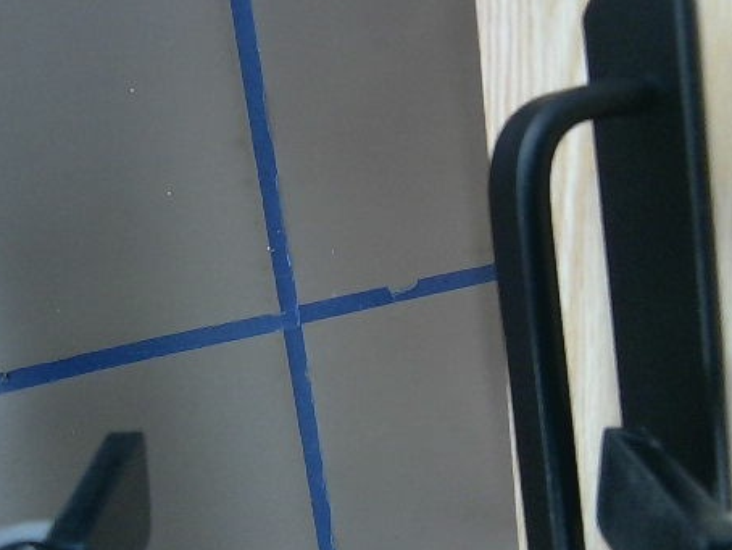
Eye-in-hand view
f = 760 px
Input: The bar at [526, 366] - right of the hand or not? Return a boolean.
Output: true
